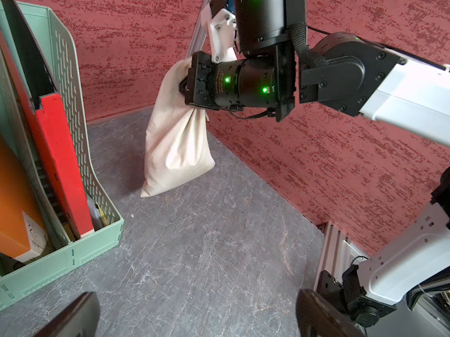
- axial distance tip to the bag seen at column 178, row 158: 0.29 metres.
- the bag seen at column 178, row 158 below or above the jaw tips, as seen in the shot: Above.
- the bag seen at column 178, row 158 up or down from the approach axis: Down.
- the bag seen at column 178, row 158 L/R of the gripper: Left.
